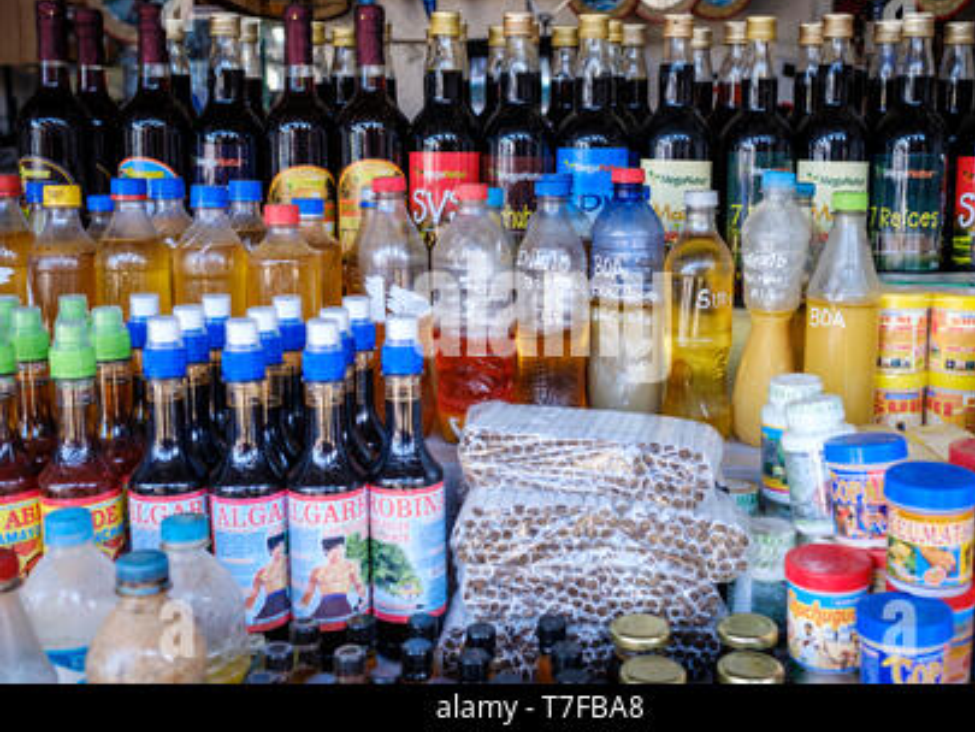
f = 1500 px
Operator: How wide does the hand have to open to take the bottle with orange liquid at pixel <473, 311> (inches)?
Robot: 2.6 inches
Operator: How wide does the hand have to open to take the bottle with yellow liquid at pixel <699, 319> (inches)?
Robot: 2.1 inches
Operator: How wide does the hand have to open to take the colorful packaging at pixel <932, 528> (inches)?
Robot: 2.1 inches
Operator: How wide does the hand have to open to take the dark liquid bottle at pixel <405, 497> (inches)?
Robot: 2.1 inches
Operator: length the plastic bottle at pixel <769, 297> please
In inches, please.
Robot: 8.9 inches
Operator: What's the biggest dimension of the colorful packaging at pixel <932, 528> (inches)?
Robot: 3.3 inches
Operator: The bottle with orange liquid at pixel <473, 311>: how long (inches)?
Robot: 8.6 inches
